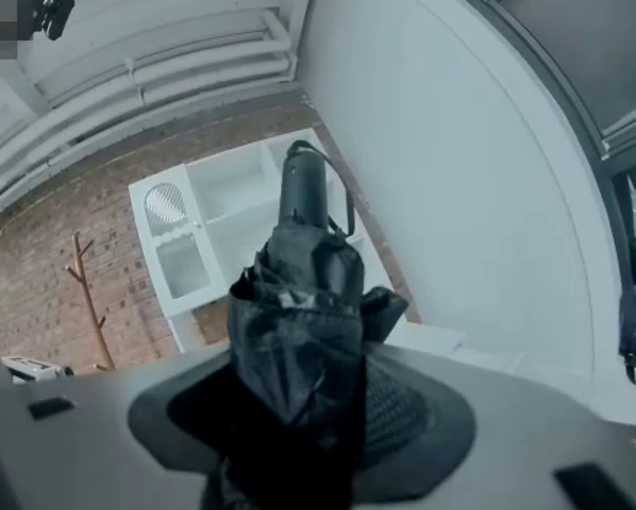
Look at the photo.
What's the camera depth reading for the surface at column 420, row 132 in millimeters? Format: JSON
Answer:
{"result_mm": 867}
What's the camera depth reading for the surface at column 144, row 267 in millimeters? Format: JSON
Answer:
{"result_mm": 1041}
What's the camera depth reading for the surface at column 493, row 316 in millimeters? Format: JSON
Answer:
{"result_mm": 906}
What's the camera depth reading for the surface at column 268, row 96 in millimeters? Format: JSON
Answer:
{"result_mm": 1410}
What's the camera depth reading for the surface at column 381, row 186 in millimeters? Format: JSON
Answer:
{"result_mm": 1278}
